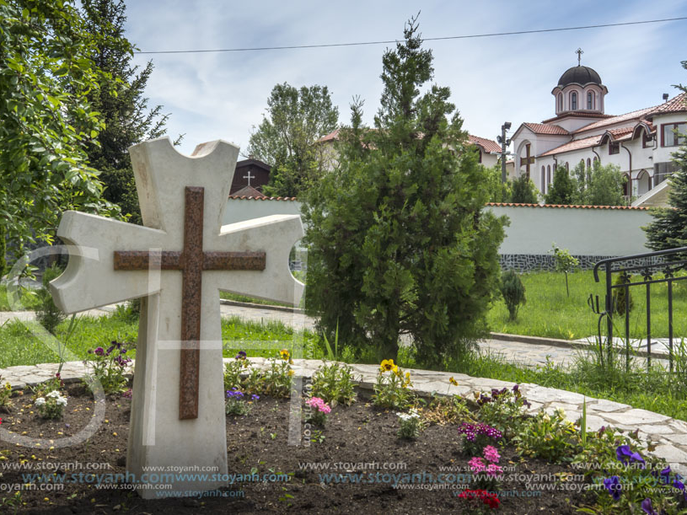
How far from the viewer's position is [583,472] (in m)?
2.76

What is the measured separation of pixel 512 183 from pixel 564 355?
1814cm

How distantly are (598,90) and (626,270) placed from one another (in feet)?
162

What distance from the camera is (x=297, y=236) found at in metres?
2.98

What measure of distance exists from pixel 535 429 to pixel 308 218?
3.27 metres

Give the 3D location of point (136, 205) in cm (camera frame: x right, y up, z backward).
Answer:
(-553, 139, -1569)

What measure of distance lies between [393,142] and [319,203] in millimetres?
916

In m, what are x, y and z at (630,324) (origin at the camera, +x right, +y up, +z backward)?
(4.61, -1.08, -9.54)

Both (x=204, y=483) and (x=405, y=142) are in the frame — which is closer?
(x=204, y=483)

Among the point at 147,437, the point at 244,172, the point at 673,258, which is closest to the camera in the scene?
the point at 147,437

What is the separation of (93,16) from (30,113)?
1930mm

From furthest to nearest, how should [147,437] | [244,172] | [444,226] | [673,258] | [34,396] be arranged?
[244,172], [673,258], [444,226], [34,396], [147,437]

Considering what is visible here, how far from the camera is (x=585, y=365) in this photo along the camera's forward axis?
17.5ft

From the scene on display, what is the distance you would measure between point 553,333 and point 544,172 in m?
39.6

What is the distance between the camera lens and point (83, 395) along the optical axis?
4046mm

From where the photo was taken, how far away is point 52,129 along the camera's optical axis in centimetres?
358

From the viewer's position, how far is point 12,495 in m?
2.47

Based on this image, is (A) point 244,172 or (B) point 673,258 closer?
(B) point 673,258

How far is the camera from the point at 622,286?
18.4 ft

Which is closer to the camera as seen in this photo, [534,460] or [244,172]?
[534,460]

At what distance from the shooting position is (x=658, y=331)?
9009 mm

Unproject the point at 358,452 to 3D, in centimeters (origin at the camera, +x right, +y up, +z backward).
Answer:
(8, -101, -308)

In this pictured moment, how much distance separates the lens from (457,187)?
5293 mm
